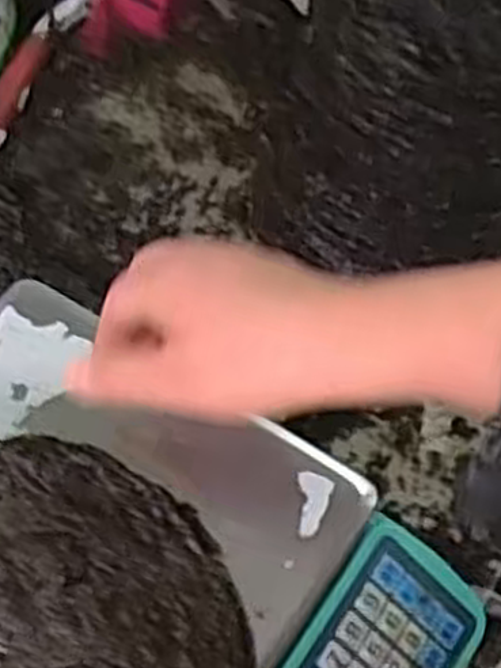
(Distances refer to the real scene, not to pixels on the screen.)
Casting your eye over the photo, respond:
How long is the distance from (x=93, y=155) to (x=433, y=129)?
305 mm

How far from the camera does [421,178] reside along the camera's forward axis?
70.8 cm

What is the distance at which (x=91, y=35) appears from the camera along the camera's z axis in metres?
0.908

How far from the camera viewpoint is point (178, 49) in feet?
3.003

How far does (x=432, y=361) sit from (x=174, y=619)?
173mm

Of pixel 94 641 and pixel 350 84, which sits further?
pixel 350 84

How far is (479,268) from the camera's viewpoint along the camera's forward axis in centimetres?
41.1

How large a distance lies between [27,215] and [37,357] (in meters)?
0.282

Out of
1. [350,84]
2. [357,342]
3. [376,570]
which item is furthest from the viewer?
[350,84]

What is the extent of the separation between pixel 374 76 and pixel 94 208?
10.63 inches

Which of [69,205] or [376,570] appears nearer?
[376,570]

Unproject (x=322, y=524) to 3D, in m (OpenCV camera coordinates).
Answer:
(0.036, 0.096, 0.533)

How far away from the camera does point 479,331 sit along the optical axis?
0.398m

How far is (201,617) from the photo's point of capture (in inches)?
18.97

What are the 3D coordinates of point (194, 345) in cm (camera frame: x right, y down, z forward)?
(-2.3, 0.5, 43.6)

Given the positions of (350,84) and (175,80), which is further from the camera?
(175,80)

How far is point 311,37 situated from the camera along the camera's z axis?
71.2 cm

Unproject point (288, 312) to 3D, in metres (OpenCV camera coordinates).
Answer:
(0.015, -0.008, 0.423)

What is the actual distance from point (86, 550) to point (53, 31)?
1.784 feet

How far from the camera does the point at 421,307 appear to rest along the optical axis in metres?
0.408

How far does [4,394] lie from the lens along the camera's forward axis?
561 millimetres

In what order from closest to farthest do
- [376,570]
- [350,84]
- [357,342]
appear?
[357,342]
[376,570]
[350,84]

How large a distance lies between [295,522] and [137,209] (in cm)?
38.0
